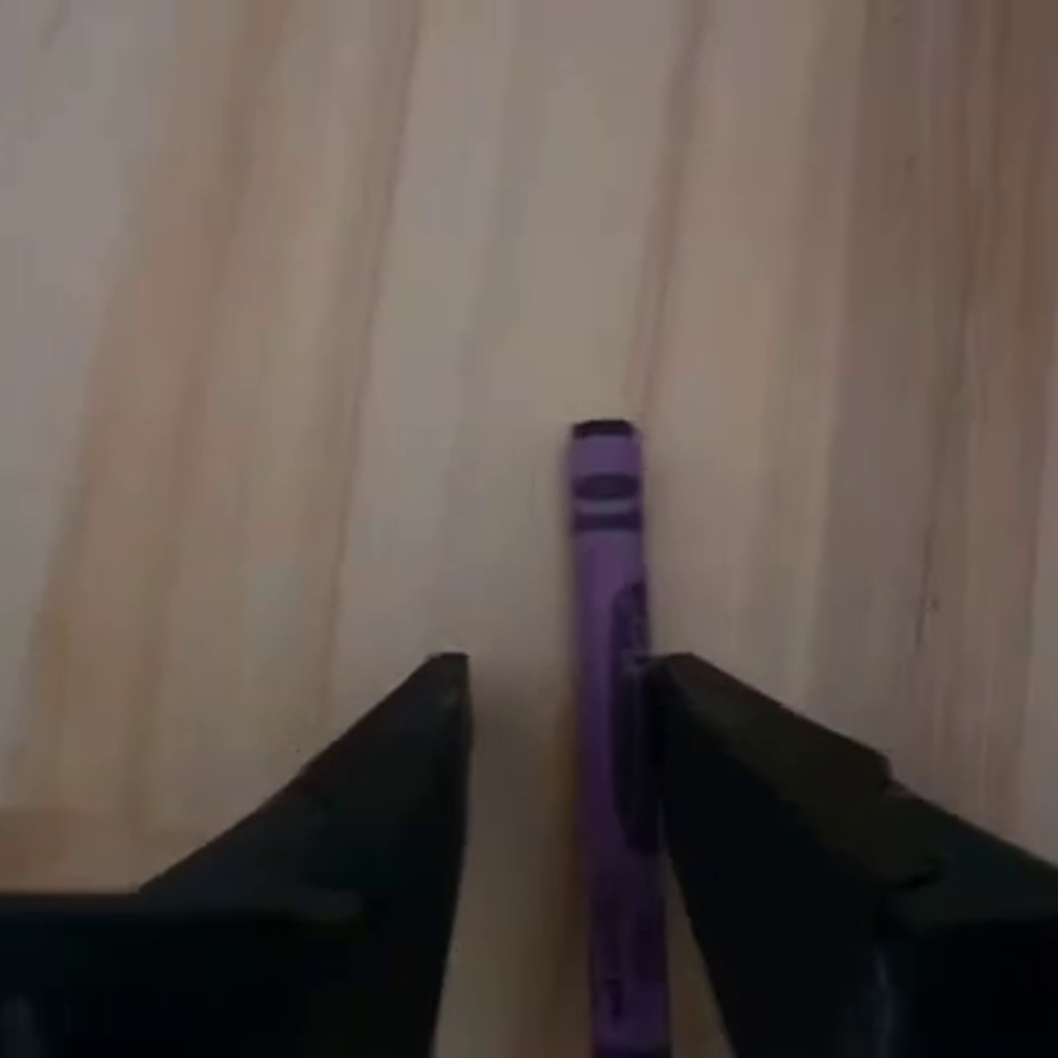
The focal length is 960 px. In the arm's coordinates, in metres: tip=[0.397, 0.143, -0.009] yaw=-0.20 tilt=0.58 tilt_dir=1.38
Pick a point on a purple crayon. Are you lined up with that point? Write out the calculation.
Purple crayon: at (606, 559)
Going straight down, the gripper lands at: (583, 703)
Error right in the picture ~ 0.002 m
Error up in the picture ~ 0.015 m
Picture right, in the arm's axes = (cos(yaw), sin(yaw)) = (cos(-0.20), sin(-0.20)) = (0.980, -0.199)
Picture up, in the arm's axes = (-sin(yaw), cos(yaw)) = (0.199, 0.980)
Move = error right * picture right + error up * picture up = 0.002 * (0.980, -0.199) + 0.015 * (0.199, 0.980) = (0.005, 0.014) m
Target = tip + move = (0.397, 0.143) + (0.005, 0.014) = (0.402, 0.157) m
Distance to move = sqrt(0.005**2 + 0.014**2) = 0.015 m
Lined up (within 0.02 m)? 0.015 < 0.02, so yes
